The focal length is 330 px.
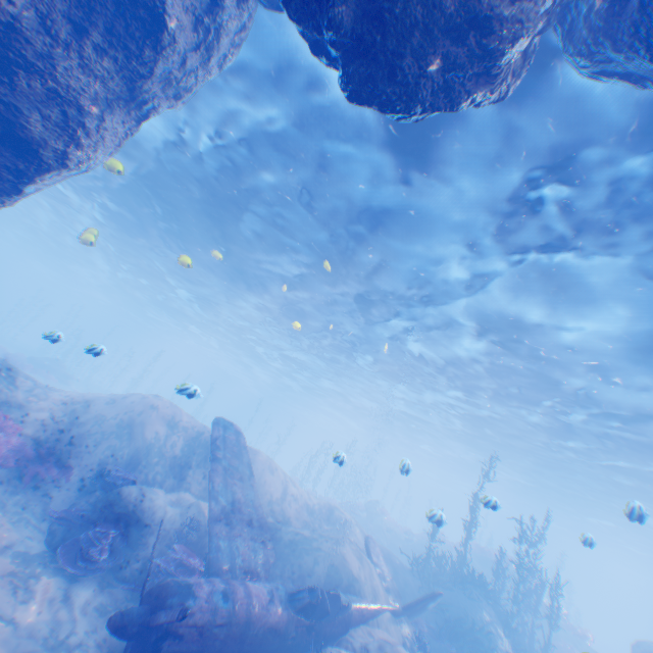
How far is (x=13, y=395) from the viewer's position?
441 inches

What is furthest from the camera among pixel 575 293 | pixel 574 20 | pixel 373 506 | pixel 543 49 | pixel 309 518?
pixel 373 506

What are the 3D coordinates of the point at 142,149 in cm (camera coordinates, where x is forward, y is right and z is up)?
(1539, -868, 834)

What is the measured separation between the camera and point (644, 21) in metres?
4.51

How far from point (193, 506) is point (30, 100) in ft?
36.0

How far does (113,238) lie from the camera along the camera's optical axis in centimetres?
2839

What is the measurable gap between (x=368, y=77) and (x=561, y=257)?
8716 millimetres

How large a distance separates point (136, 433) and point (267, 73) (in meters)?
13.0

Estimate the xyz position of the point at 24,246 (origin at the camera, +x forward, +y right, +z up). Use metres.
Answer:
(50.75, -46.86, 12.45)

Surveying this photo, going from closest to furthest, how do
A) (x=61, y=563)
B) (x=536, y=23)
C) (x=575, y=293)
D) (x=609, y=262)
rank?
(x=536, y=23) → (x=61, y=563) → (x=609, y=262) → (x=575, y=293)

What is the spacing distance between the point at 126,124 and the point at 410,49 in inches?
258

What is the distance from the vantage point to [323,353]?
30.0 meters

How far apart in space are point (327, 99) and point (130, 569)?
1368 centimetres

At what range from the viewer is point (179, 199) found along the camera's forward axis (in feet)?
58.5

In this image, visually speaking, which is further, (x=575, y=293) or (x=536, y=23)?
(x=575, y=293)

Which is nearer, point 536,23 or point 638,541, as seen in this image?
point 536,23

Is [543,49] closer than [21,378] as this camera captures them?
Yes

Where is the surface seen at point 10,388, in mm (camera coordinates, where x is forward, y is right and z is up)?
(11367, -10994, -2149)

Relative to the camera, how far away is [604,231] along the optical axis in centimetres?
909

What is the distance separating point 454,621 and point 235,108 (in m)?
21.8

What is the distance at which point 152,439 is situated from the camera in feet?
41.6

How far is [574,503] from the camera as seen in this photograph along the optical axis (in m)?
36.5

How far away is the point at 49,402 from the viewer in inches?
471
